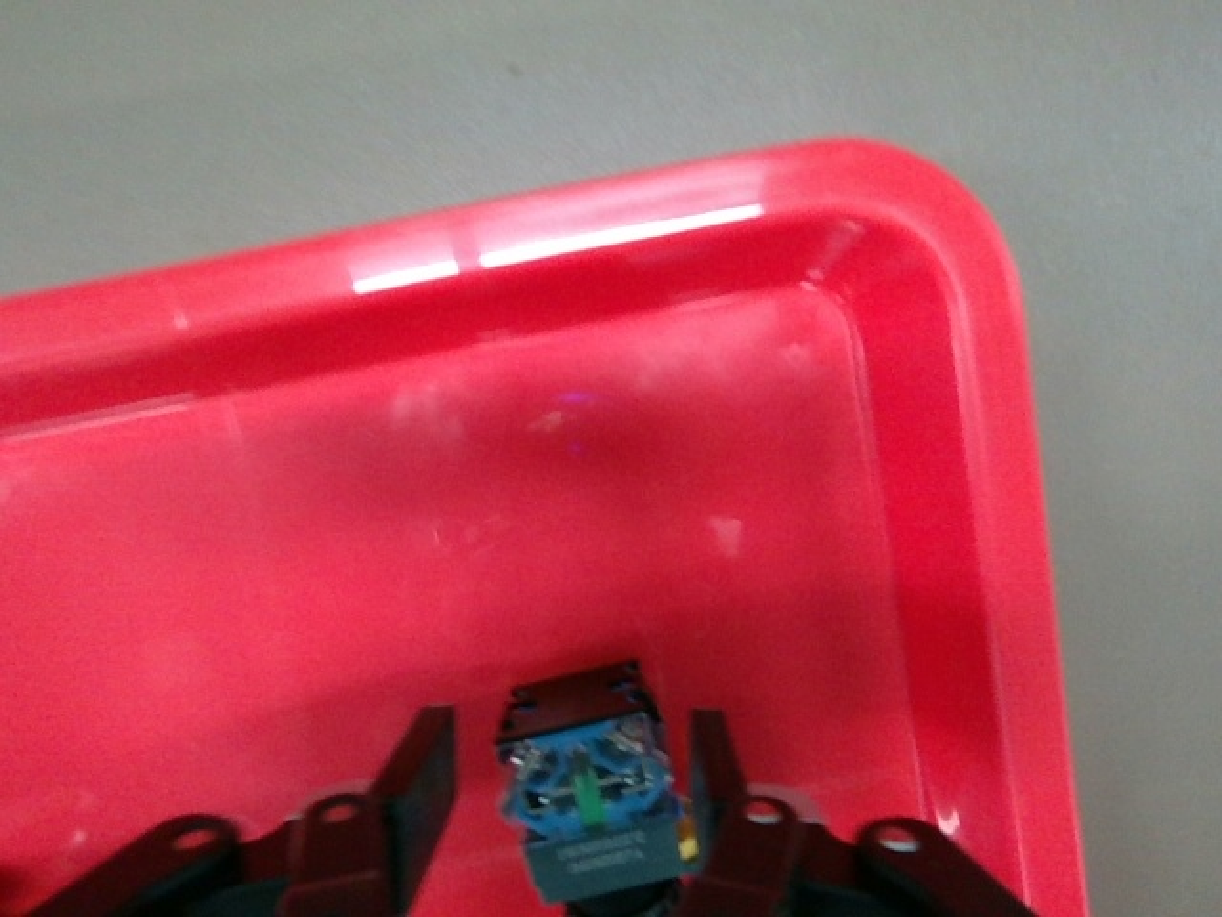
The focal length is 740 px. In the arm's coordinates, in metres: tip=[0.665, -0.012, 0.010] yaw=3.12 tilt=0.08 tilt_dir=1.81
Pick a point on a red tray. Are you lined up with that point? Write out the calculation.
Red tray: pixel (690, 419)
Going straight down, the gripper lands at: (570, 746)
Error right in the image ≈ 0.028 m
Error up in the image ≈ 0.071 m
Image right, in the arm's axes = (cos(yaw), sin(yaw)) = (cos(3.12), sin(3.12)) = (-1.000, 0.022)
Image up, in the arm's axes = (-sin(yaw), cos(yaw)) = (-0.022, -1.000)
Move = error right × image right + error up × image up = 0.028 × (-1.000, 0.022) + 0.071 × (-0.022, -1.000) = (-0.030, -0.070) m
Goal = tip + move = (0.665, -0.012) + (-0.030, -0.070) = (0.635, -0.082) m
Distance to move = √((-0.030)² + (-0.070)²) = 0.076 m
Lined up (within 0.02 m)? 0.076 ≥ 0.02, so no
